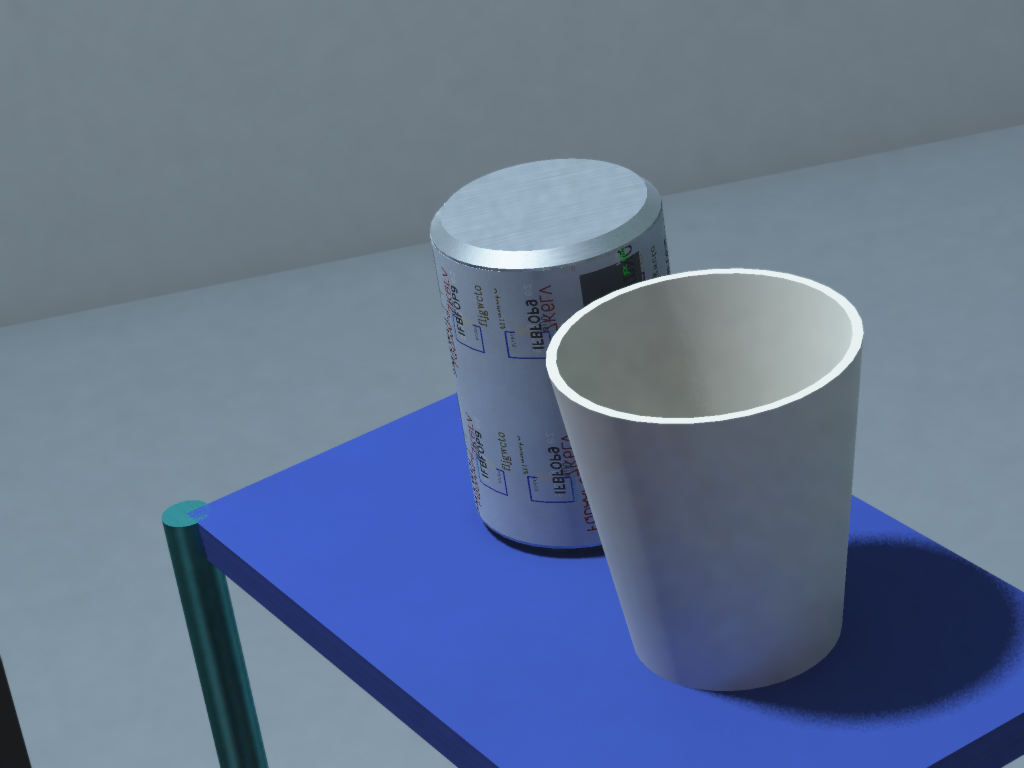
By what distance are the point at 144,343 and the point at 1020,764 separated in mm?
1823

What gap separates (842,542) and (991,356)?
129.11 inches

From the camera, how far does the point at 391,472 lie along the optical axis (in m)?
0.93

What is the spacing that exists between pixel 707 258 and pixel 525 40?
476 mm

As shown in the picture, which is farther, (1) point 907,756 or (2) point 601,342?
(2) point 601,342

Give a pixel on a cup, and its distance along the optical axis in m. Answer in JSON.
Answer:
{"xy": [720, 489], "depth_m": 0.749}

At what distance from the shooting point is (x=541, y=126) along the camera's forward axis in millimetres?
4550

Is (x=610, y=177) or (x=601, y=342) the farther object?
(x=610, y=177)

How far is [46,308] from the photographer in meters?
4.55

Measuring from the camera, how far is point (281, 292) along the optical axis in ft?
14.84

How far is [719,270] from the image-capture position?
31.99 inches

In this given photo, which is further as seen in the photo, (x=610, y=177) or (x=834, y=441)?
(x=610, y=177)

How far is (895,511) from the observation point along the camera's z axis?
367.4 centimetres

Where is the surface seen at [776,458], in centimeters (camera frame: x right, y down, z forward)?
(7.4, 2.1, 74.7)

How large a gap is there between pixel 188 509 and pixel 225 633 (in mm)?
48

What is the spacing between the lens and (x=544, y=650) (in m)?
0.83

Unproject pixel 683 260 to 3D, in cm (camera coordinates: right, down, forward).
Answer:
(28.3, -20.3, 442.3)

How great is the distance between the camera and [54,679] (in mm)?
3597
